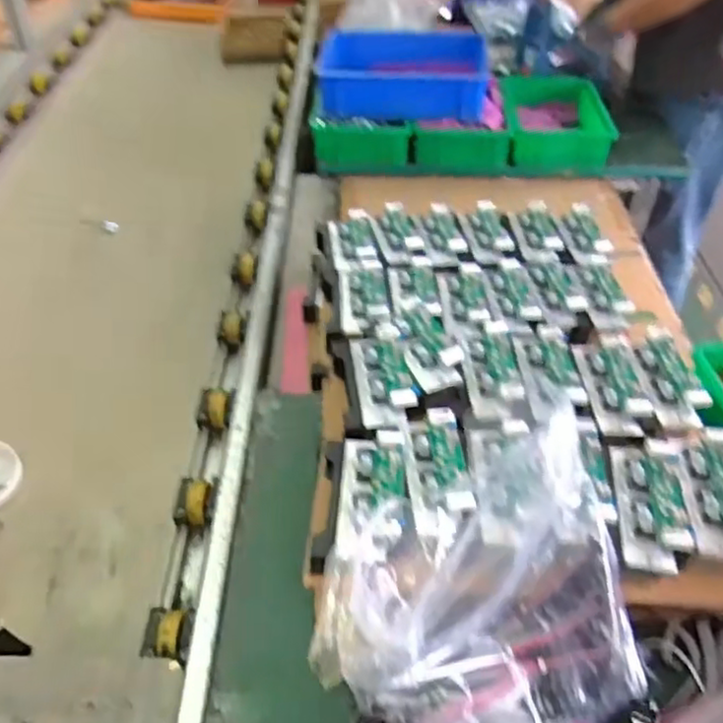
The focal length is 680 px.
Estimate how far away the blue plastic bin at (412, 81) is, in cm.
124.1
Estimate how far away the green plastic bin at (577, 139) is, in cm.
128.4
